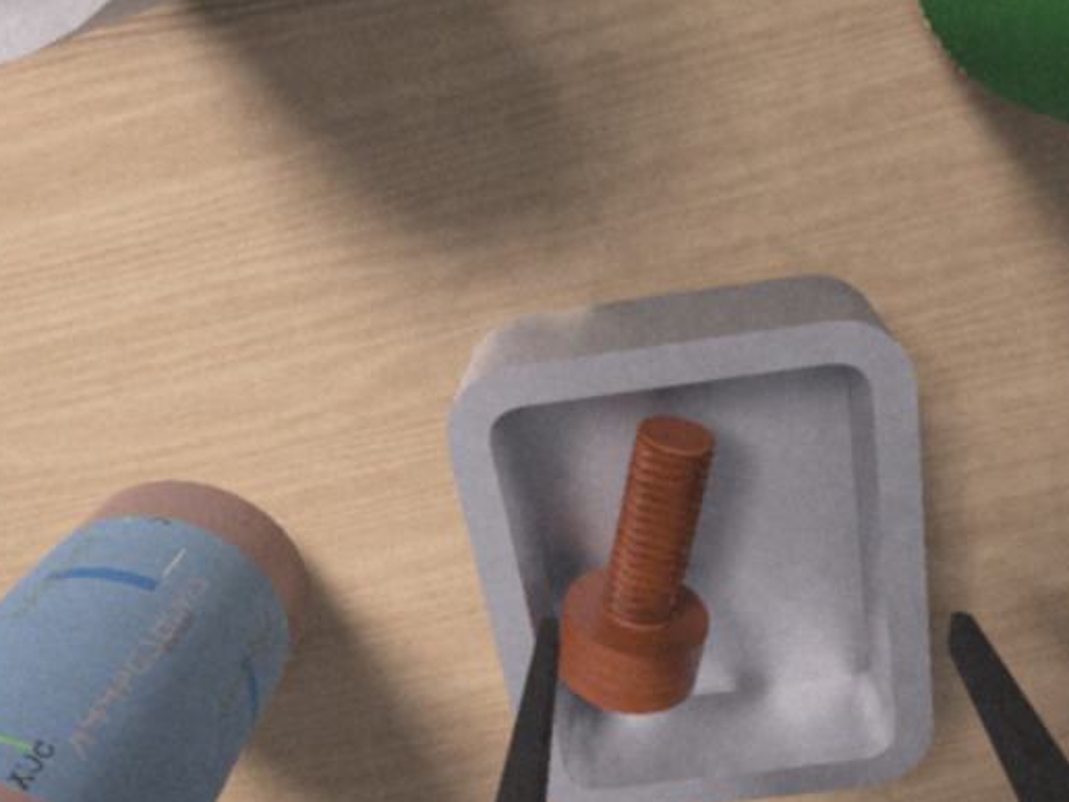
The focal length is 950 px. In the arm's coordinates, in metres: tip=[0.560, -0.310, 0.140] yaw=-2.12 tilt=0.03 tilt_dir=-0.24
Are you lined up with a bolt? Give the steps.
Bolt: at (637, 606)
Going straight down, the gripper lands at: (723, 466)
Error right in the image ~ -0.019 m
Error up in the image ~ -0.020 m
Image right, in the arm's axes = (cos(yaw), sin(yaw)) = (cos(-2.12), sin(-2.12)) = (-0.522, -0.853)
Image up, in the arm's axes = (-sin(yaw), cos(yaw)) = (0.853, -0.522)
Move = error right * image right + error up * image up = -0.019 * (-0.522, -0.853) + (-0.020) * (0.853, -0.522) = (-0.007, 0.027) m
Target = tip + move = (0.560, -0.310) + (-0.007, 0.027) = (0.553, -0.283) m
Length of the move = sqrt((-0.007)**2 + 0.027**2) = 0.028 m
Lined up (within 0.02 m)? 0.028 >= 0.02, so no
